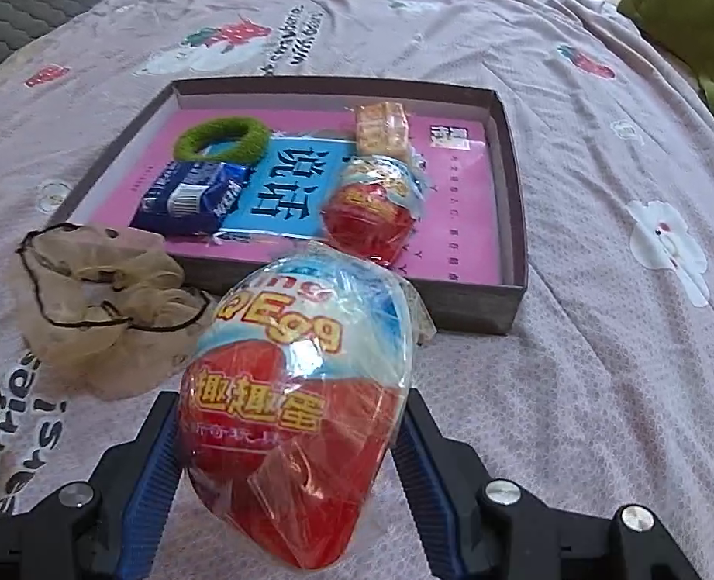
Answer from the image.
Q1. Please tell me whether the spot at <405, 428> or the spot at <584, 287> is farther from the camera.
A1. The spot at <584, 287>.

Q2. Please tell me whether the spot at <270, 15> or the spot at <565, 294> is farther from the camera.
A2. The spot at <270, 15>.

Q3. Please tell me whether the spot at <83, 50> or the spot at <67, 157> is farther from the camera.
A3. The spot at <83, 50>.

